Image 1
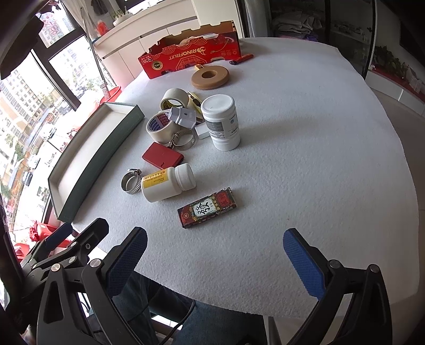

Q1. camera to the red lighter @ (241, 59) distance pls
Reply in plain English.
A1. The distance between the camera and the red lighter @ (241, 59) comes out to 13.2 inches.

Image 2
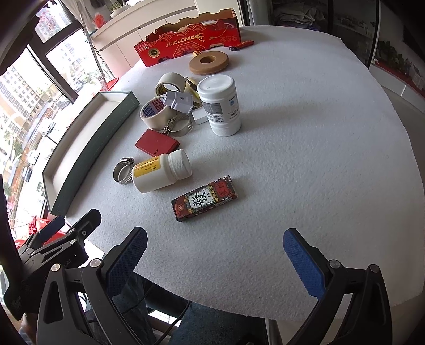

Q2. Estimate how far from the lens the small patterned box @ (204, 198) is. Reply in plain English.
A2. The distance from the camera to the small patterned box @ (204, 198) is 6.4 inches.

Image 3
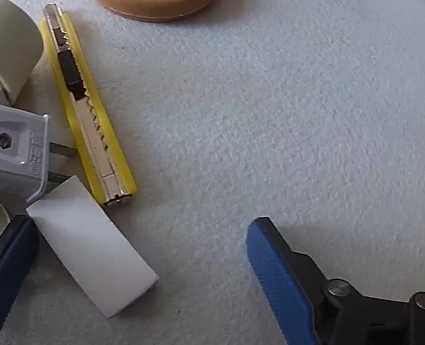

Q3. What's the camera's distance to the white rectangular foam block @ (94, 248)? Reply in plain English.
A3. Measured from the camera, the white rectangular foam block @ (94, 248) is 4.1 inches away.

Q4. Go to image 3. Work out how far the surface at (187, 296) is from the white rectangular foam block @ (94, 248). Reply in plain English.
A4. The vector from the surface at (187, 296) to the white rectangular foam block @ (94, 248) has a length of 1.5 inches.

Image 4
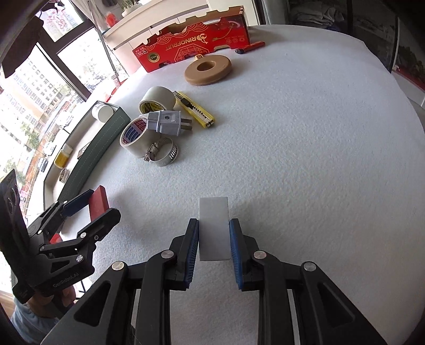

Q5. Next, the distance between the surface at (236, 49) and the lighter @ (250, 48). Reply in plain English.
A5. The lighter @ (250, 48) lies at a distance from the surface at (236, 49) of about 1.7 inches.

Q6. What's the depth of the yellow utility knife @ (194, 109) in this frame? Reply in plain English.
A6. The depth of the yellow utility knife @ (194, 109) is 8.1 inches.

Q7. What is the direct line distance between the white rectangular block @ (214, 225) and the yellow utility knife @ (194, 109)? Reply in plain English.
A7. Measured in 3D, the distance from the white rectangular block @ (214, 225) to the yellow utility knife @ (194, 109) is 6.3 inches.

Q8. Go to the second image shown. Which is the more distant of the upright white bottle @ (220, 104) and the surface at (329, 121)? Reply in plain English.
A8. Of the two, the upright white bottle @ (220, 104) and the surface at (329, 121), the farther is the surface at (329, 121).

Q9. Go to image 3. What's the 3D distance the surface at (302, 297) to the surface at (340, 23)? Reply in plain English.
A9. The distance from the surface at (302, 297) to the surface at (340, 23) is 7.5 inches.

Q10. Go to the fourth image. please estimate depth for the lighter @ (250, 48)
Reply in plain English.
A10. The distance between the camera and the lighter @ (250, 48) comes out to 10.0 inches.

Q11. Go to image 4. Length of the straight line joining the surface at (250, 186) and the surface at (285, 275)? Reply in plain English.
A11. distance from the surface at (250, 186) to the surface at (285, 275) is roughly 3.6 inches

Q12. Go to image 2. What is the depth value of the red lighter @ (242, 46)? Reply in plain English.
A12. As far as I can tell, the red lighter @ (242, 46) is 11.8 inches from the camera.

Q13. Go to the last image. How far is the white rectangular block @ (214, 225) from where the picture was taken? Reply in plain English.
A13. The white rectangular block @ (214, 225) is at a depth of 4.6 inches.

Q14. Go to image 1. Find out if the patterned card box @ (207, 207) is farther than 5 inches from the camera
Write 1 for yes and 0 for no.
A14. 1

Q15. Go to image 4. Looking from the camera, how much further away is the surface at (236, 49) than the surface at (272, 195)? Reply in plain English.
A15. Along the optical axis, the surface at (236, 49) is offset behind the surface at (272, 195) by 5.7 inches.

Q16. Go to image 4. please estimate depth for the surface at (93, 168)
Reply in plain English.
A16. Looking through the camera, the surface at (93, 168) is about 9.4 inches away.

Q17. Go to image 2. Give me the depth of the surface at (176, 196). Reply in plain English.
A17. The distance from the camera to the surface at (176, 196) is 7.1 inches.

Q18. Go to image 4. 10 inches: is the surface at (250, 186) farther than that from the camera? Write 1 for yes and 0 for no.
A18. 0

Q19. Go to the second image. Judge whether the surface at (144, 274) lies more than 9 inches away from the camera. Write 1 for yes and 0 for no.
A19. 0

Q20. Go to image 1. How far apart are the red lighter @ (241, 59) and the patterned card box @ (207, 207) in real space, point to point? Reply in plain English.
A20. The actual distance between the red lighter @ (241, 59) and the patterned card box @ (207, 207) is close to 15.3 inches.

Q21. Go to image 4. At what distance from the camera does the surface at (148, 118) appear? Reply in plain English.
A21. The surface at (148, 118) appears at a camera distance of 6.7 inches.

